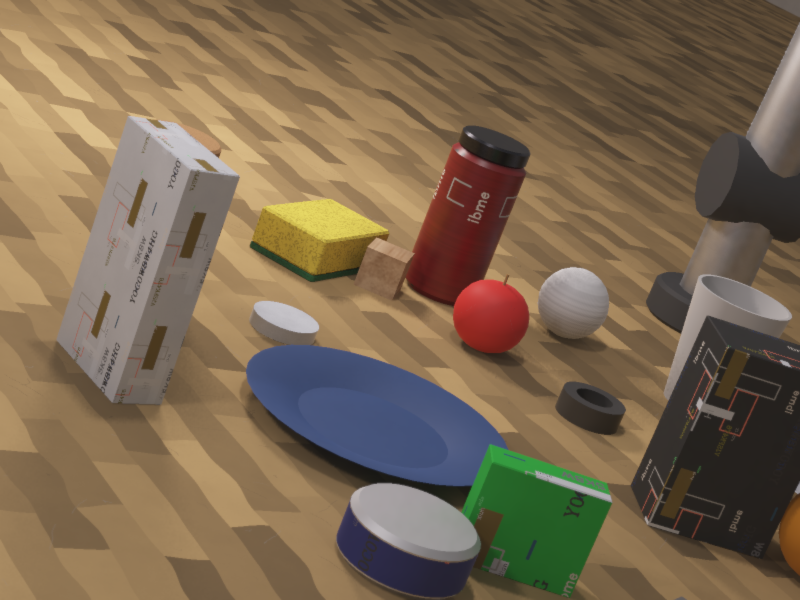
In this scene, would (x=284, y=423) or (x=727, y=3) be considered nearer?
(x=284, y=423)

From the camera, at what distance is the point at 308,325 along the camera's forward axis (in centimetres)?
138.2

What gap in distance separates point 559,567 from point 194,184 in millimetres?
335

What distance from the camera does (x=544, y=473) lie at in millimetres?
1109

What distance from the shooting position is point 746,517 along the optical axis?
1288 mm

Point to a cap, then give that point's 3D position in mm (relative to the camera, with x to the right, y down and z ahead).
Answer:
(283,323), at (-90, 18, 1367)

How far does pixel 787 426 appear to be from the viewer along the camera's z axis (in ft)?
4.148

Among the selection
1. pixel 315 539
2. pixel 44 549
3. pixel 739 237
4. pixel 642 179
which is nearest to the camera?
pixel 44 549

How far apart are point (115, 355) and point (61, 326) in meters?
0.074

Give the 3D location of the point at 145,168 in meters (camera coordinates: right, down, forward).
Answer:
(-0.165, -0.085, 1.142)

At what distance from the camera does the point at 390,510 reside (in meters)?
1.072

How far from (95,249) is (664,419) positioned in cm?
44.1

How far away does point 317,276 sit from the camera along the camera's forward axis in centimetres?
151.8

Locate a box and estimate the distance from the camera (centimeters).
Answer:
[726, 442], 126.5 centimeters

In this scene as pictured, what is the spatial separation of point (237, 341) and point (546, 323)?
378mm

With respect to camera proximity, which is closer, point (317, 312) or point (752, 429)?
point (752, 429)

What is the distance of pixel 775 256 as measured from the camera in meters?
2.239

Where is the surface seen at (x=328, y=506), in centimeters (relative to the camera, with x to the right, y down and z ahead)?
(-4.6, 13.2, 112.9)

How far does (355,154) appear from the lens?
6.443 ft
